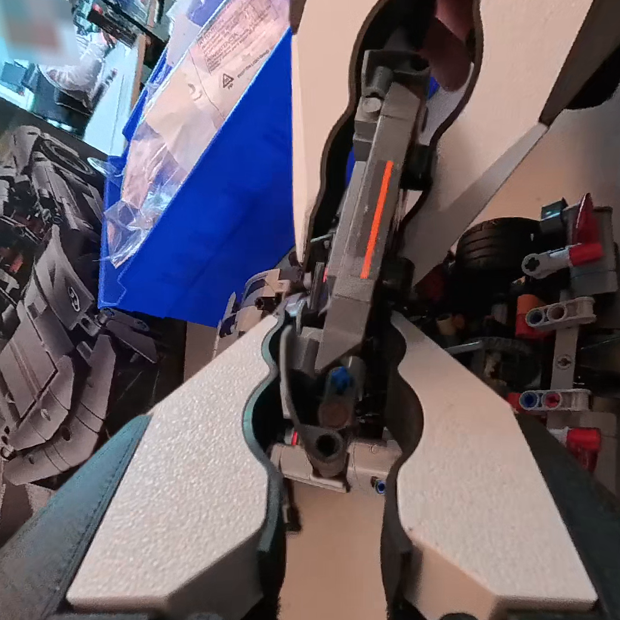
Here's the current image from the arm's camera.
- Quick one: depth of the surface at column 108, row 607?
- about 0.06 meters
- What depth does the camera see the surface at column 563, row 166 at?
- about 0.24 meters
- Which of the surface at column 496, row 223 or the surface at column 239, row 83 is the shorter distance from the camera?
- the surface at column 496, row 223
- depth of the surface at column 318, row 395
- about 0.10 meters
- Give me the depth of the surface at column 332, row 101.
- about 0.14 meters
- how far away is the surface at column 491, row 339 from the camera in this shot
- about 0.18 meters
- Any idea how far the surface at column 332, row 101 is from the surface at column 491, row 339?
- about 0.10 meters
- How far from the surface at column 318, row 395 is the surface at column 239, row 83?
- about 0.26 meters
